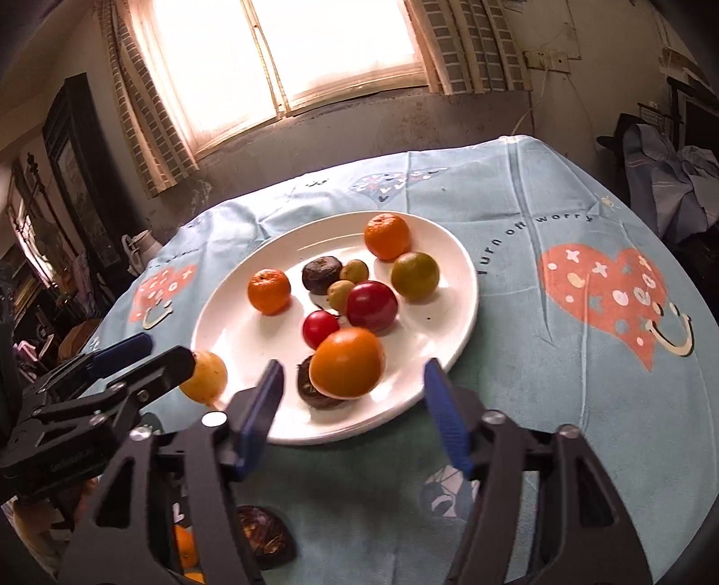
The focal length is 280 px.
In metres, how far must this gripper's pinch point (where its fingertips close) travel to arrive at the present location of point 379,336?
0.080

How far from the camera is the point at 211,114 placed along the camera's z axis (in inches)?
36.35

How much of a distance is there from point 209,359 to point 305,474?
0.323 feet

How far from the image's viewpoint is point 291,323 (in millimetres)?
246

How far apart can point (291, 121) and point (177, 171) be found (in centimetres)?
53.9

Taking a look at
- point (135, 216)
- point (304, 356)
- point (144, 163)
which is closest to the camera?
point (304, 356)

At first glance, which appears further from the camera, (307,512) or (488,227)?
(488,227)

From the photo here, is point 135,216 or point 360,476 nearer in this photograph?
point 360,476

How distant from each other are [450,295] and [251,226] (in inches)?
13.96

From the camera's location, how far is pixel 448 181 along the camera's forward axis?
340mm

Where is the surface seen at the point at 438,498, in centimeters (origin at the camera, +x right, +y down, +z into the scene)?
(4.5, 11.0, 11.5)

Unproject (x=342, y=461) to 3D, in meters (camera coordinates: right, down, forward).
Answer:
(-0.008, 0.103, 0.148)

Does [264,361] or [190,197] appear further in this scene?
[190,197]

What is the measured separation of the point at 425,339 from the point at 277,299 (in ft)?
0.455

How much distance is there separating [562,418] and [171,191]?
154.6cm

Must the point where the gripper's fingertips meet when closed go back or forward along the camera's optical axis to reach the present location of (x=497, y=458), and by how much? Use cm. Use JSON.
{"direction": "back", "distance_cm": 7.6}

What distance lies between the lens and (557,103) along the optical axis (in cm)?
62.1

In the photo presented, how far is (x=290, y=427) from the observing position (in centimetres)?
15.5

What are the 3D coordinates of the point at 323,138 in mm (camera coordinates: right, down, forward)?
(-121, -581, 918)

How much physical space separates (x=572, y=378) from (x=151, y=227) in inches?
71.08

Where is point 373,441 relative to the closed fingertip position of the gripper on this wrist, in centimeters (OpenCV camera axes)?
(1.0, 5.4, 2.5)

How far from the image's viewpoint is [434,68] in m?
0.611

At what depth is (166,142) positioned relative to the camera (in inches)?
32.93

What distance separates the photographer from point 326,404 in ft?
0.545

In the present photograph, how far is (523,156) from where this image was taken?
0.355 metres

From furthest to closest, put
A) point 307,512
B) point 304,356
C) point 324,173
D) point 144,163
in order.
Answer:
point 144,163 > point 324,173 > point 304,356 > point 307,512

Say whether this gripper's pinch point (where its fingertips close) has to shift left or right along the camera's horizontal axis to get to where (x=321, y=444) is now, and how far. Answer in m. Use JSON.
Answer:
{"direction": "left", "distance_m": 0.024}
